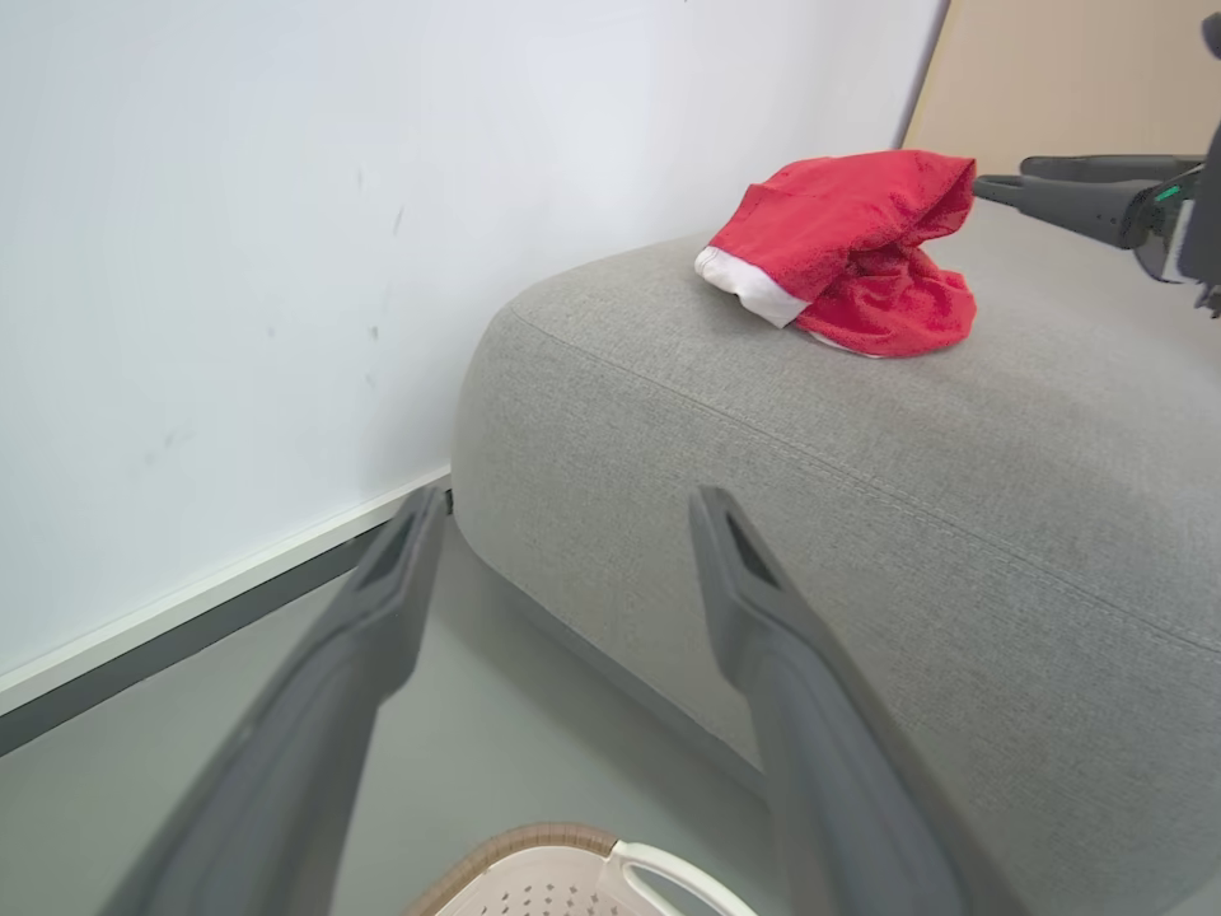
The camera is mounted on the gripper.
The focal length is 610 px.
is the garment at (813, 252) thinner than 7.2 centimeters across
No

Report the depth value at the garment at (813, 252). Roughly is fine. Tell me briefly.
Relative to the camera, the garment at (813, 252) sits at a depth of 37 centimeters.

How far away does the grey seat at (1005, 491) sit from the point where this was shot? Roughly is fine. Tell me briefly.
From where the picture was taken, the grey seat at (1005, 491) is about 31 centimeters away.

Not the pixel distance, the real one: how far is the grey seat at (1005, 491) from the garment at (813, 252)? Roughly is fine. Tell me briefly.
The straight-line distance between the grey seat at (1005, 491) and the garment at (813, 252) is 17 centimeters.

